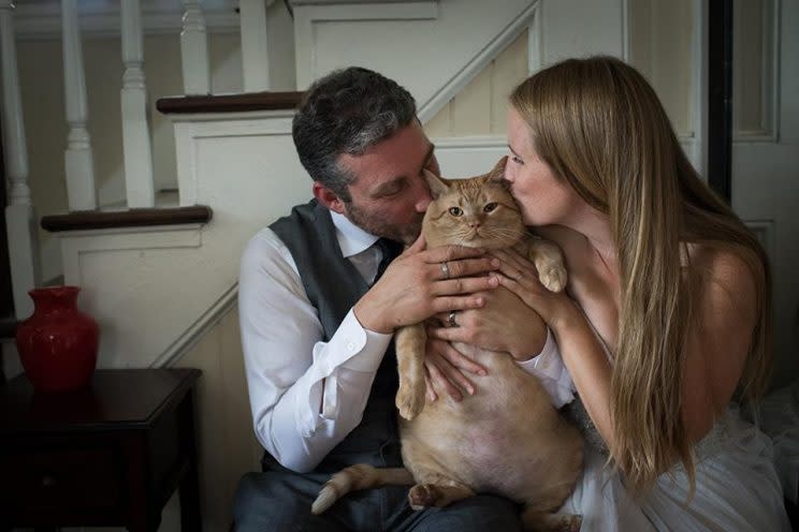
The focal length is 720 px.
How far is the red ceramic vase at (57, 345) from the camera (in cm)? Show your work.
Edges: (57, 286), (57, 392)
True size ~ 23.5 cm
Size in pixels = 392 - 286 = 106 px
Depth = focal length * true size / size in pixels = 720 * 23.5 / 106 = 159.6 cm
